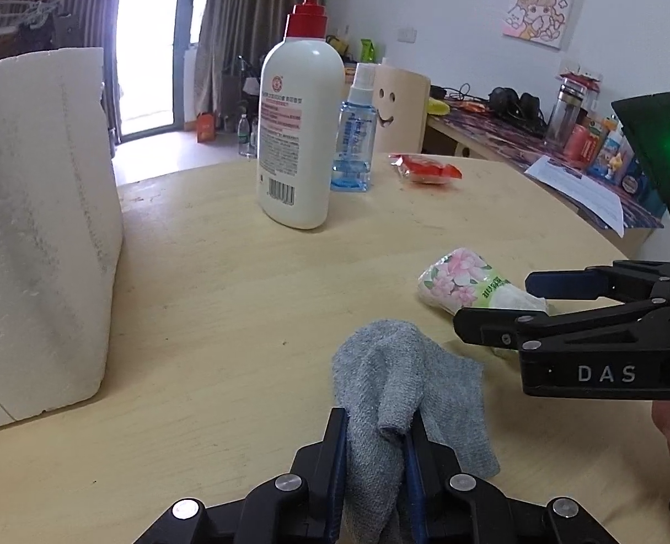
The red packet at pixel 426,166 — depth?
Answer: About 359 millimetres.
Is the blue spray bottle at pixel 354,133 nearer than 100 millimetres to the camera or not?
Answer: No.
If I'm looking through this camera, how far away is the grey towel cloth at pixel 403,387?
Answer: About 102 millimetres.
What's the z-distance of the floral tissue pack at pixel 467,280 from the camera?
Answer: About 184 millimetres.
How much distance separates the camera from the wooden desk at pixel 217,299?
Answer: About 203 millimetres.
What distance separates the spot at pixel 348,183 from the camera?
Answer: About 328 millimetres.
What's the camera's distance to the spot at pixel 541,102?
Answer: About 975 millimetres.
